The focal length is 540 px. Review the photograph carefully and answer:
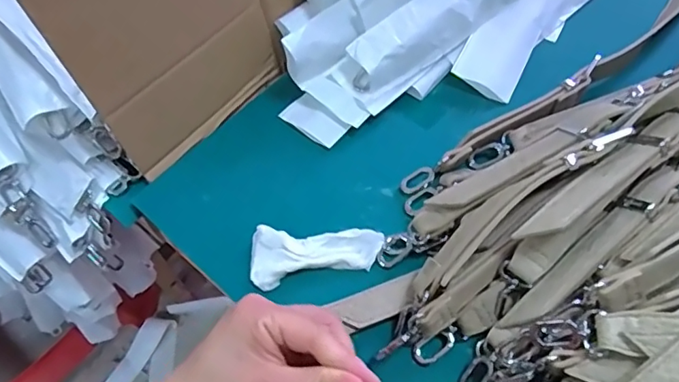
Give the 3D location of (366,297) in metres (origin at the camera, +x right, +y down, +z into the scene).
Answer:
(0.018, 0.074, 0.375)

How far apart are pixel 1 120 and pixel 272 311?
1.017 feet

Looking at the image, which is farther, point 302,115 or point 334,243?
point 302,115

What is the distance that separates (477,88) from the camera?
48.5cm

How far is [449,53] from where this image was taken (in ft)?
1.616

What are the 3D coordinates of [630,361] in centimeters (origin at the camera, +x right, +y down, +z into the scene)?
(15.6, 9.1, 29.0)

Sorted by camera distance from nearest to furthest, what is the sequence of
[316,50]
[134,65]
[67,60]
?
[67,60], [134,65], [316,50]

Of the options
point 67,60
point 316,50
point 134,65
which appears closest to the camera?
point 67,60

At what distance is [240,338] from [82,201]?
0.791ft

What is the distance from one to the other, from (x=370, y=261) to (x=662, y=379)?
7.60 inches

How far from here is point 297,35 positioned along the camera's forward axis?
1.461 feet

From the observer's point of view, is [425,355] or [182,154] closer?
[425,355]

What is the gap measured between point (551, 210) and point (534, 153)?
0.208 feet

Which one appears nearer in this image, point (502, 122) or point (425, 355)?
point (425, 355)

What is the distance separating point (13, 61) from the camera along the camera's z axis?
414 millimetres

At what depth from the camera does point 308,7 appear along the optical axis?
478 mm

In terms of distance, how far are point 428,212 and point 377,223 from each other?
4.3 centimetres

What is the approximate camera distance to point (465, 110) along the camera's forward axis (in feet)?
1.582

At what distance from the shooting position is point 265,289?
391 mm

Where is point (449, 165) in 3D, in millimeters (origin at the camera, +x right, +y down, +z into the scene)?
(88, -21, 429)

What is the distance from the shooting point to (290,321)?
0.952ft

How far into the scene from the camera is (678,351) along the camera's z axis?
0.274 metres

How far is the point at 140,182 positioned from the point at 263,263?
138 mm
